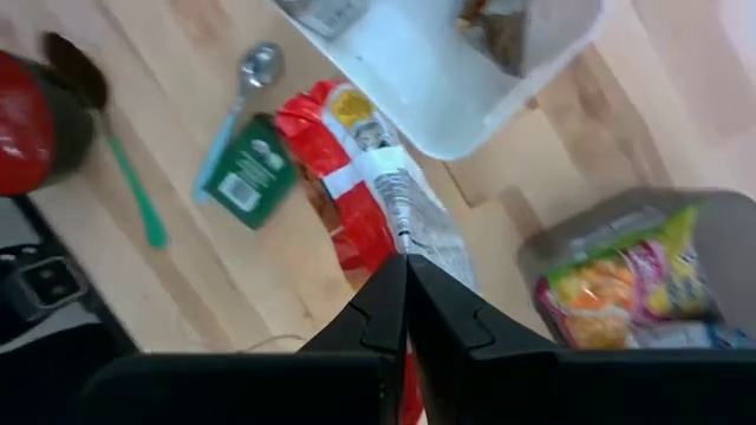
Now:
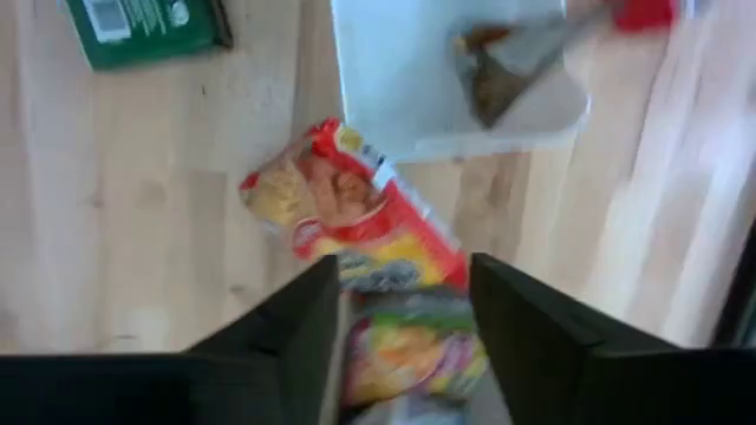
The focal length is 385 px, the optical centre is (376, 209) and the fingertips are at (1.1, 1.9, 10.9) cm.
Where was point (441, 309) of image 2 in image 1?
[605, 236]
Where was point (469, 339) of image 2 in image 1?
[650, 246]
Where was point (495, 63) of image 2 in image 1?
[494, 17]
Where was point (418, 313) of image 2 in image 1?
[586, 251]
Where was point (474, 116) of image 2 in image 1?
[504, 70]
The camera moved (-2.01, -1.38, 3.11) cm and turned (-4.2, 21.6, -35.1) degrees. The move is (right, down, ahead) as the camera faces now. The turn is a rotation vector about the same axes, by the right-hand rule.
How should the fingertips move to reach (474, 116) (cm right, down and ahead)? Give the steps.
Same point in image 1: (504, 70)
Lens distortion: small
Corrected for the turn = (504, 70) rotated by (4.2, -21.6, 35.1) degrees = (424, 104)
Parallax in x = 424 − 474 = -50 px
Pixels from centre = 424 − 376 = 48 px
Depth = (focal length × move right − pixels from centre × move ahead) / parallax = (385 × (-2.01) − 48 × 3.11) / (-50) = (-773.85 − 149.28) / (-50) = -923.13 / (-50) = 18.5 cm
Right of the camera = (x − centre x) × depth / focal length = (474 − 376) × 18.5 / 385 = 4.7 cm
Down from the camera = (y − centre y) × depth / focal length = (116 − 209) × 18.5 / 385 = -4.5 cm
Offset = (right, down, depth) − fingertips = (4.7, -4.5, 18.5) − (1.1, 1.9, 10.9) = (3.6, -6.4, 7.6) cm
Is that point where the fingertips would close? no
